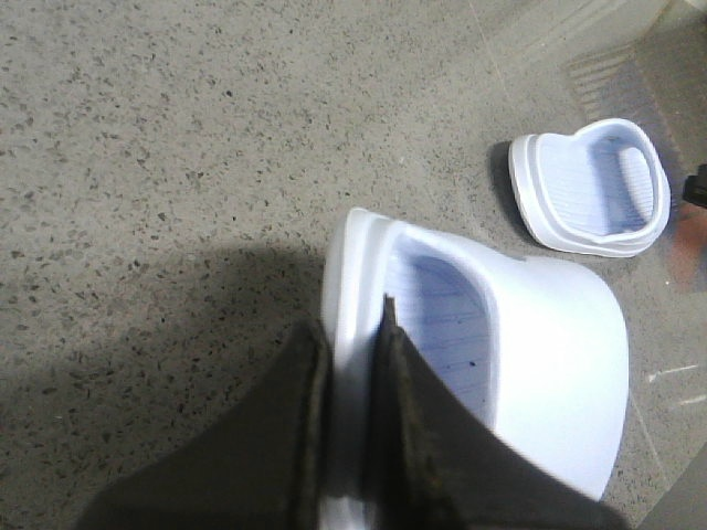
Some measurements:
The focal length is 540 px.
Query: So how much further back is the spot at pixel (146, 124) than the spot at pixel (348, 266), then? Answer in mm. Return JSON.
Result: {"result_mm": 80}
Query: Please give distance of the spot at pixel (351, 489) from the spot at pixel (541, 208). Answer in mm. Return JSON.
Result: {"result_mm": 268}
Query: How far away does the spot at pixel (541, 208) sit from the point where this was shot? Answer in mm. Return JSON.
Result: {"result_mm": 342}
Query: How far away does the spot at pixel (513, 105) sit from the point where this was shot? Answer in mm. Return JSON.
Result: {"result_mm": 426}
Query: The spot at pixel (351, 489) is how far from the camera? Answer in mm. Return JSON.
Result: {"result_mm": 112}
